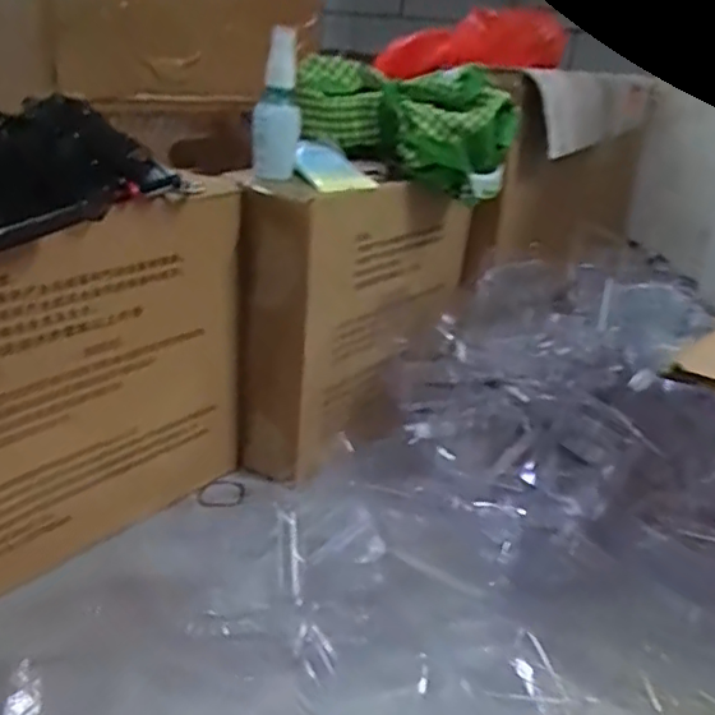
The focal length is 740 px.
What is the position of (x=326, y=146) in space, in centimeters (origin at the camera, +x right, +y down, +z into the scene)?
(-3.0, -20.5, 71.4)

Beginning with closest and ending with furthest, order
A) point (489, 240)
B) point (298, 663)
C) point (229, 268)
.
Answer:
1. point (298, 663)
2. point (229, 268)
3. point (489, 240)

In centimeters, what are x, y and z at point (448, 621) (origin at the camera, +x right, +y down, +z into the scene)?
(6.6, 19.2, 53.7)

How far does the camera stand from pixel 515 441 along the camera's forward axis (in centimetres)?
65.6

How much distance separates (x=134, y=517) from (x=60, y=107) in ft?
1.092

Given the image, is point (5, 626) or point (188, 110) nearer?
point (5, 626)

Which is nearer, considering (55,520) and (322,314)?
(55,520)

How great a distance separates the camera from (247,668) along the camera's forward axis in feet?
1.585

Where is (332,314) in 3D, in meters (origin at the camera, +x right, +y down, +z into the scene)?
(-0.022, -0.038, 0.649)

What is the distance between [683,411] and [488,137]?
0.314 metres

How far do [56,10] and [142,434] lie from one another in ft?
1.302

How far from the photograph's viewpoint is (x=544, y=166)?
0.776 metres

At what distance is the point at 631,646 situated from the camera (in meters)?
0.546

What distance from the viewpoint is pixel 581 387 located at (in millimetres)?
711

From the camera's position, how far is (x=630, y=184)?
967 mm

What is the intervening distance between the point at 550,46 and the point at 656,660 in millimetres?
614

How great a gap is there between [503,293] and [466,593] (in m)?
0.311

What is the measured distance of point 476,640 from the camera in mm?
529

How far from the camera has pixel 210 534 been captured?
61.0cm

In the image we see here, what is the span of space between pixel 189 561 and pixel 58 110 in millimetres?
341

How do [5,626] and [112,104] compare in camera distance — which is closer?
[5,626]

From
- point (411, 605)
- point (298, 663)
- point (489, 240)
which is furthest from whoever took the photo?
point (489, 240)

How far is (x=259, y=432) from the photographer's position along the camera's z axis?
0.706 metres
